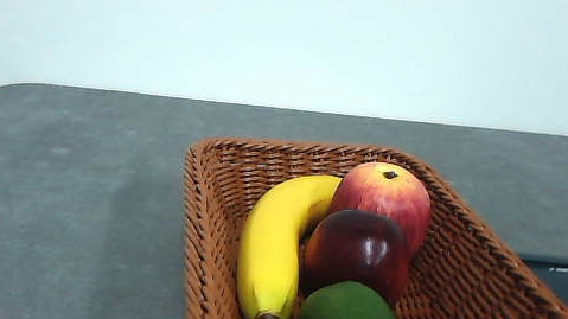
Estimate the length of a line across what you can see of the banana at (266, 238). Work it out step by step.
Real size: about 3.9 cm
Edges: (242, 229), (298, 251)
Apparent size = sqrt((298 - 242)^2 + (251 - 229)^2) = 60 px
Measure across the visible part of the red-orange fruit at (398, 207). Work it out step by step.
Real size: about 6.5 cm
Edges: (344, 177), (429, 224)
Apparent size = sqrt((429 - 344)^2 + (224 - 177)^2) = 97 px
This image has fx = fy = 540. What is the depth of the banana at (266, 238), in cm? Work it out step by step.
Distance from the camera = focal length * real size / apparent size = 540 * 3.9 / 60 = 35.1 cm
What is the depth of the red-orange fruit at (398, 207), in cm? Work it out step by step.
Distance from the camera = focal length * real size / apparent size = 540 * 6.5 / 97 = 36.2 cm
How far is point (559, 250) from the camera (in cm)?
47.2
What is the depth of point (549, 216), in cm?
53.0
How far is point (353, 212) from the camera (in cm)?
33.2
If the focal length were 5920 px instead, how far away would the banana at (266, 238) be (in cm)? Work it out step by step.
Distance from the camera = focal length * real size / apparent size = 5920 * 3.9 / 60 = 384.8 cm
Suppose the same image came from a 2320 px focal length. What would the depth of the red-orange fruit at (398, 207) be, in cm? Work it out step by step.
Distance from the camera = focal length * real size / apparent size = 2320 * 6.5 / 97 = 155.5 cm
